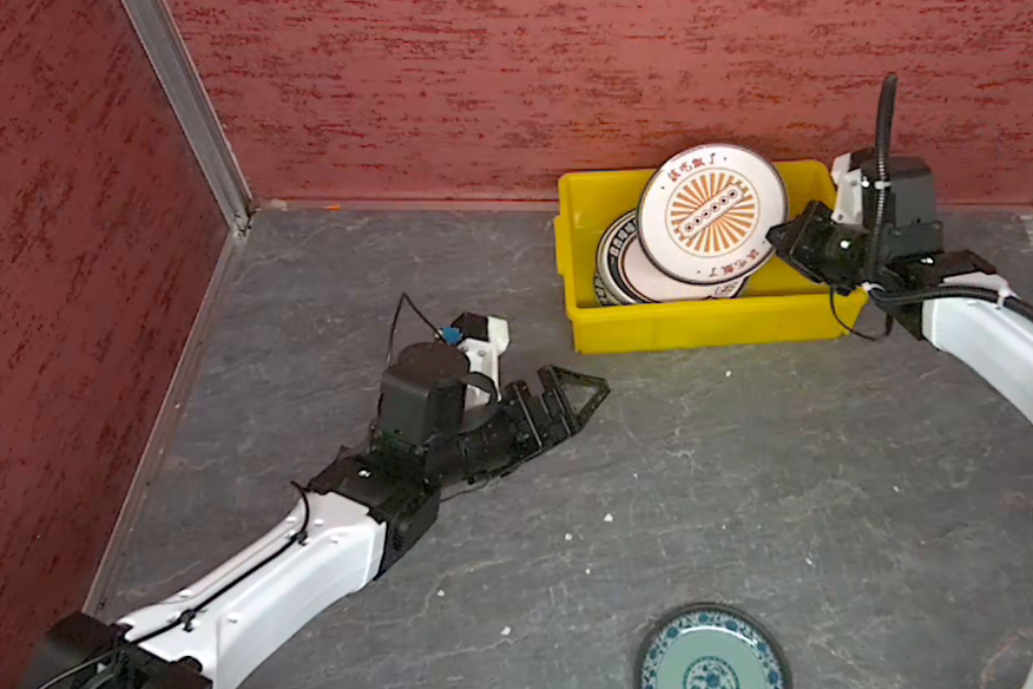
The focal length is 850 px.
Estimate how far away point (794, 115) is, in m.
1.156
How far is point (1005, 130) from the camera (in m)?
1.185
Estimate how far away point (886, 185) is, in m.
0.754
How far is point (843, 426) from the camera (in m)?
1.023
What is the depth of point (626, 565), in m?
0.906
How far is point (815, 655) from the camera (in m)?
0.847
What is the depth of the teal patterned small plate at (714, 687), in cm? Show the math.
Real size ≈ 14.7 cm
Edge pixels: (638, 687), (791, 687)
Size in pixels = 791 - 638 = 153 px
Distance = focal length × real size / size in pixels = 850 × 14.7 / 153 = 81.7 cm
